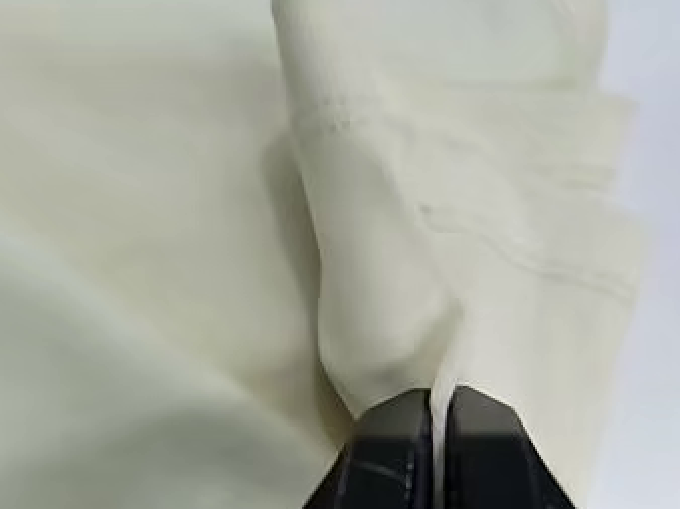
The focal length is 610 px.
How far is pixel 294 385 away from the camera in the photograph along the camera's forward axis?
0.101 m

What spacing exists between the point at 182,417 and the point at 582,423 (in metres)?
0.078

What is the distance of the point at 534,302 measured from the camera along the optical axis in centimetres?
11.8

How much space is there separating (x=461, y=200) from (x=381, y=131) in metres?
0.020

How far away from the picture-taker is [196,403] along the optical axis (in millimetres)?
95

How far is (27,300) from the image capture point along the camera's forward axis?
9.6 cm

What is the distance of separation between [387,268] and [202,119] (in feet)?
0.135

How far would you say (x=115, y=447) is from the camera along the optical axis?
91 millimetres

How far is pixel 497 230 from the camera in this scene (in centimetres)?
11.9

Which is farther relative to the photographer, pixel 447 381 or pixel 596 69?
pixel 596 69

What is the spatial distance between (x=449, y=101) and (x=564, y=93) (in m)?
0.035

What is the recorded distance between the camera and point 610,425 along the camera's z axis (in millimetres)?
123

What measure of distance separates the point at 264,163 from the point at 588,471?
0.088 m

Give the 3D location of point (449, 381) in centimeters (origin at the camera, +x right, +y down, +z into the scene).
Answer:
(1.7, 2.0, 9.4)

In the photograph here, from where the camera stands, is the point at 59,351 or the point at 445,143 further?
the point at 445,143

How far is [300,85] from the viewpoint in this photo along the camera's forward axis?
116 mm

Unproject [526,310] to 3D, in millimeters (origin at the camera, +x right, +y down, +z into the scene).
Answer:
(36, 10, 115)

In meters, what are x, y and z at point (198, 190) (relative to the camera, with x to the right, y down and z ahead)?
(-0.023, -0.010, 0.110)

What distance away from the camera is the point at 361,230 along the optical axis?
0.106 meters

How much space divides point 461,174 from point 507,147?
18 millimetres
